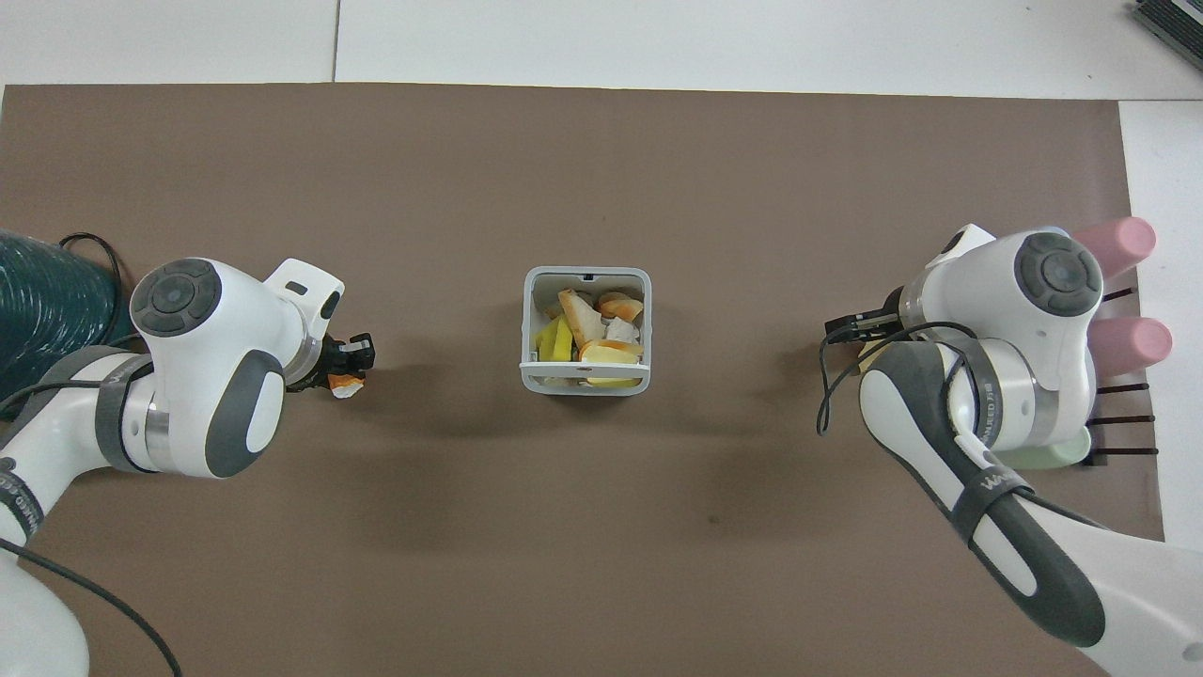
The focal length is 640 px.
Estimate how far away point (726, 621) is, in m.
0.833
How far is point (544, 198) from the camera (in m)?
0.908
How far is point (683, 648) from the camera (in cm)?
82.5
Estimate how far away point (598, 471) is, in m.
0.856
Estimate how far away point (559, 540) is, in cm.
84.7
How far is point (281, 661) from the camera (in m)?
0.812
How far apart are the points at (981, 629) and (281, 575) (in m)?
0.904
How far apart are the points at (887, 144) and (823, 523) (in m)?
0.541
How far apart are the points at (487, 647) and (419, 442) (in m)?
0.277
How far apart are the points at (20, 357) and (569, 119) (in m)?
0.714
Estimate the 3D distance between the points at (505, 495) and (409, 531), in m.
0.133
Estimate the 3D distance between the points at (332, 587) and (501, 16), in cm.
82.7
